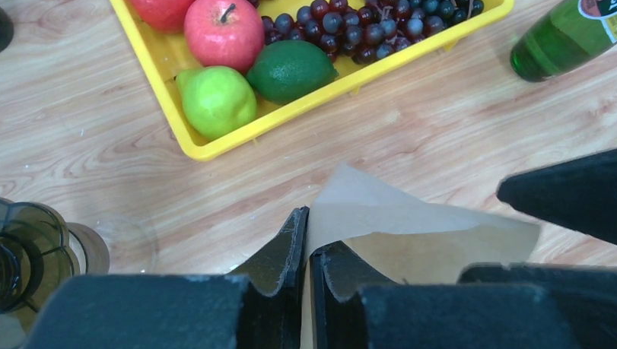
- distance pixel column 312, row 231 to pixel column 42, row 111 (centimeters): 38.7
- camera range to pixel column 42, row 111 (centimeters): 35.5
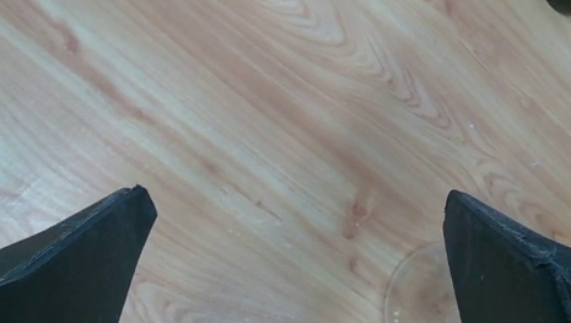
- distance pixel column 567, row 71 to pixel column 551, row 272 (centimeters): 39.9
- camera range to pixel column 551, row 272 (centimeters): 9.0
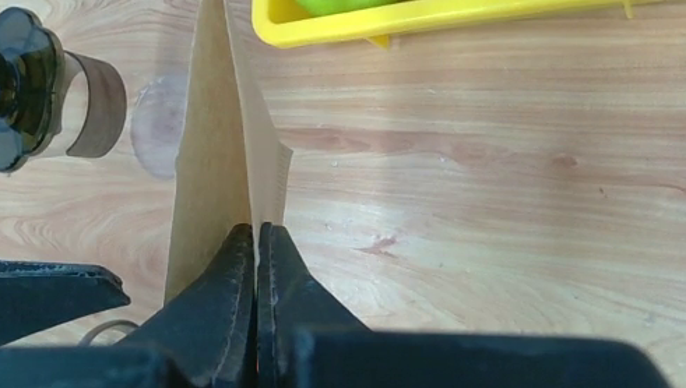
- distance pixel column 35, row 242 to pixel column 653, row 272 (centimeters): 47.8
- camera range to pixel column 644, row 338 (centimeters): 30.5
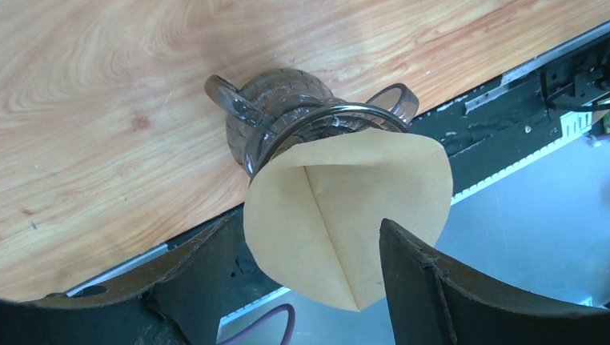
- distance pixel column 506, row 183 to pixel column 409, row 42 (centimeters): 23.8
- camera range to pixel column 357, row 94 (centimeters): 35.6
